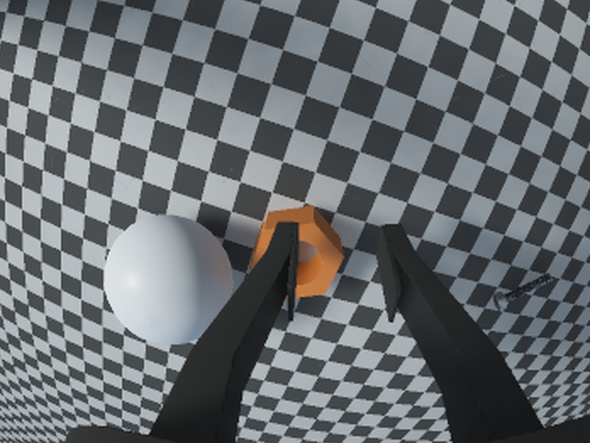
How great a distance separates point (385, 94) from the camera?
15.5cm

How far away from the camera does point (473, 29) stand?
5.49 inches

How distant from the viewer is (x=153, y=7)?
13.9 centimetres

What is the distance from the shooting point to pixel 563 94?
14.9 cm

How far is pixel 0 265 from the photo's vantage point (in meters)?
0.205

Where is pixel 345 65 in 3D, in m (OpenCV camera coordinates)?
(0.022, -0.068, 0.150)

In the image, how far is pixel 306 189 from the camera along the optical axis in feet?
0.572

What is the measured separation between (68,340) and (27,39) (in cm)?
20.4

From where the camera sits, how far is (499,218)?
0.179 meters

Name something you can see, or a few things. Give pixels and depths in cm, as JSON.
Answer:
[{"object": "bolt", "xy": [514, 292], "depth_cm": 19.3}, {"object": "nut", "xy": [312, 233], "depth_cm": 16.1}, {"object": "ball", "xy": [166, 279], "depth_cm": 13.4}]

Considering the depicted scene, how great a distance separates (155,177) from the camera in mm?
174

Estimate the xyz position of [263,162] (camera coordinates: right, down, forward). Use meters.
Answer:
(-0.015, -0.028, 0.169)
